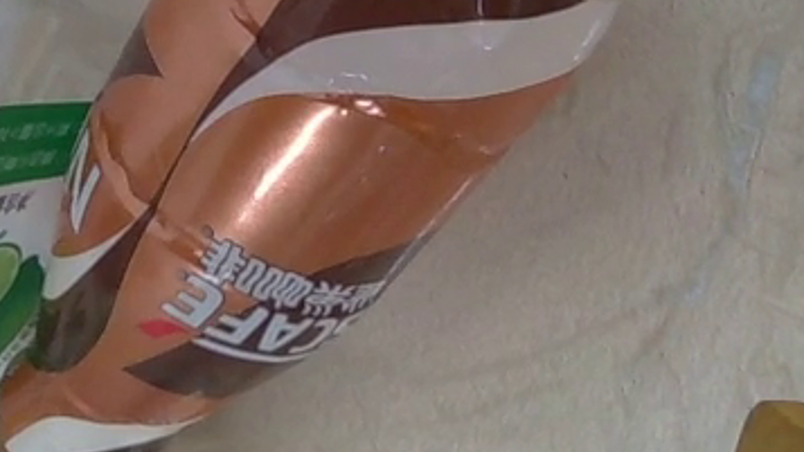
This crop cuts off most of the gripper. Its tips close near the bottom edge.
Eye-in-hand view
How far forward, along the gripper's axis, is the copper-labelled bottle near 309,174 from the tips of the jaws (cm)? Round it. 3
